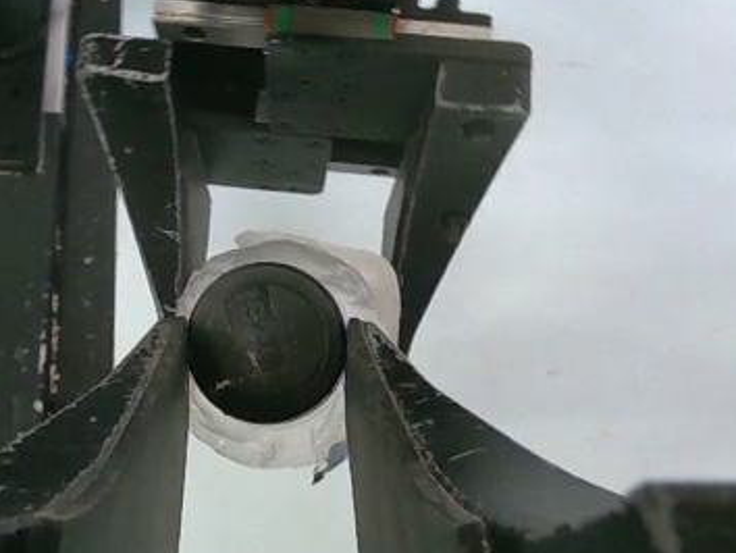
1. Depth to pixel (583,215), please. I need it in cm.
Pixel (583,215) sits about 52 centimeters away.
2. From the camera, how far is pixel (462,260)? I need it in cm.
Close to 48 centimeters.
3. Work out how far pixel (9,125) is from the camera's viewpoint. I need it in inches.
About 17 inches from the camera.
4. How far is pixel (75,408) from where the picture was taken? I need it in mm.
It's roughly 98 millimeters from the lens.
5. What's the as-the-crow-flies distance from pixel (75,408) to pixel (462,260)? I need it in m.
0.39 meters
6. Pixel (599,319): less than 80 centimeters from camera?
Yes
